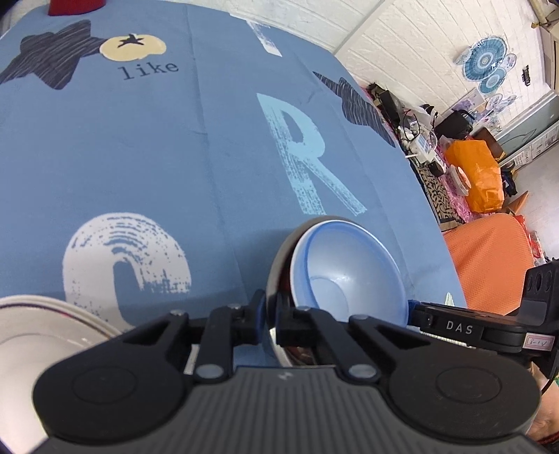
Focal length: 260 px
**Question:** Does the gap between the lens and the spot near 279,265 exceed 0.07 m? Write 1 for yes and 0 for no.
**Answer:** 1

**Question:** Between the blue printed tablecloth near 174,147 and the orange seat near 488,265, how far is it? Roughly is fine.
**Answer:** 0.98 m

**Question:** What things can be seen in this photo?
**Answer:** Blue printed tablecloth, bowls, a white round dish, a black gripper, an orange chair, a cluttered side table, decorative plates on the wall

**Question:** From the camera, how far is the blue printed tablecloth near 174,147? Roughly is fine.
**Answer:** 0.24 m

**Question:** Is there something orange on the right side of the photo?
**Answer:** Yes, there are orange things on the right side.

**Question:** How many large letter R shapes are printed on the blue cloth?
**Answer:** One

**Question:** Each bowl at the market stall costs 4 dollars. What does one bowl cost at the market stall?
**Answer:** 4 dollars

